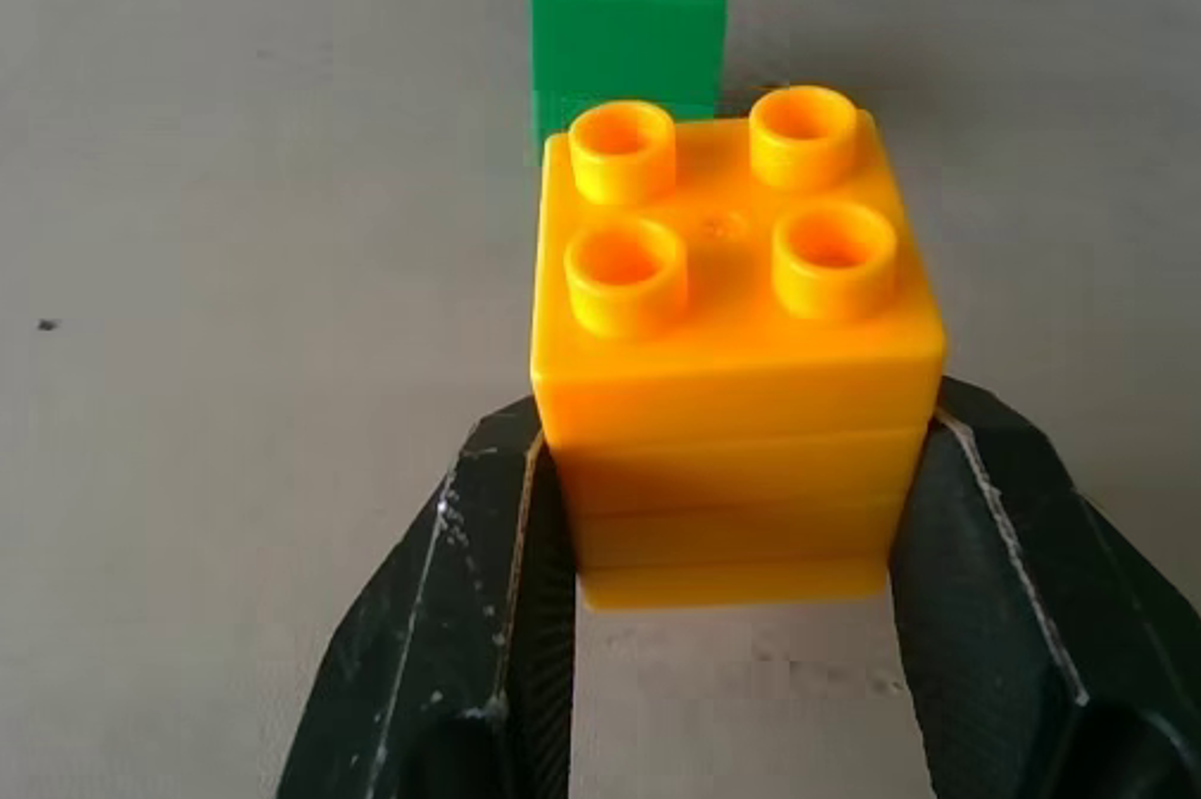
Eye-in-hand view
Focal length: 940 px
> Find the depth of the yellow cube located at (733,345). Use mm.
It's roughly 74 millimetres from the lens.
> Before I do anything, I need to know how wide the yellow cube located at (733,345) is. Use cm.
About 3.2 centimetres, judging by the image.
